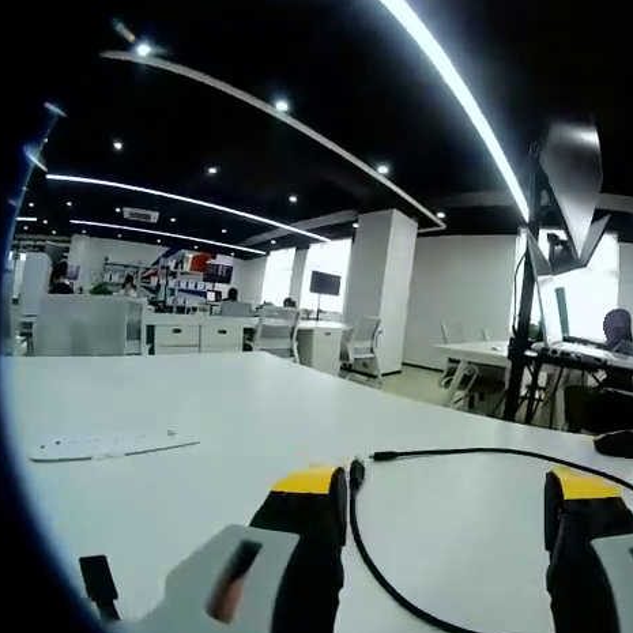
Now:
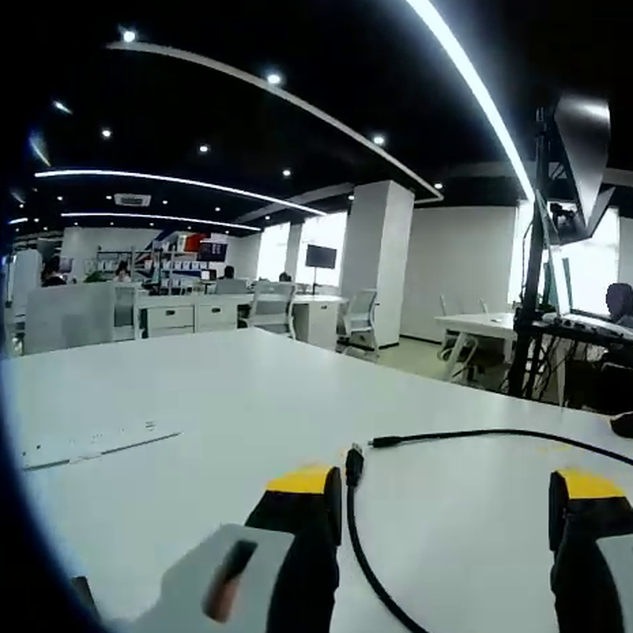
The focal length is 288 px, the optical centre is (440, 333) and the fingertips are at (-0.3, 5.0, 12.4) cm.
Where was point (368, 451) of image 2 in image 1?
[369, 464]
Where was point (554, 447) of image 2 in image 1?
[541, 464]
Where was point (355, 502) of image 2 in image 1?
[358, 506]
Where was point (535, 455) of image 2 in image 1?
[524, 471]
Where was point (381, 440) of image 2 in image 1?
[382, 454]
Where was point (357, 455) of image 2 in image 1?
[359, 465]
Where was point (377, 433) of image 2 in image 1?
[378, 448]
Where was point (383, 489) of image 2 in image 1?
[385, 500]
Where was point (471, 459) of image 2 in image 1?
[467, 475]
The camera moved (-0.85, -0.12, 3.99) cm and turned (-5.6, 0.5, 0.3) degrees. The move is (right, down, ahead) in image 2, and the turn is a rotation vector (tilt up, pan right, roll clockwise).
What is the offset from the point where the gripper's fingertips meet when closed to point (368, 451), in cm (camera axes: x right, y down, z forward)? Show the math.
Match in image 1: (369, 464)
Lens distortion: too large to triangulate
Depth by eye ≈ 27.4 cm
Right of the camera ≈ -7.5 cm
Down from the camera ≈ 12.3 cm
From the fingertips = (right, down, depth) - fingertips = (-7.5, 12.3, 27.4) - (-0.3, 5.0, 12.4) = (-7.2, 7.3, 15.0) cm
Between the fingers? no
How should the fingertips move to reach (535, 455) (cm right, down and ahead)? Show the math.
Match in image 1: (524, 471)
Lens distortion: too large to triangulate
Depth by eye ≈ 29.3 cm
Right of the camera ≈ 10.8 cm
Down from the camera ≈ 13.9 cm
From the fingertips = (right, down, depth) - fingertips = (10.8, 13.9, 29.3) - (-0.3, 5.0, 12.4) = (11.1, 8.9, 16.9) cm
Between the fingers? no
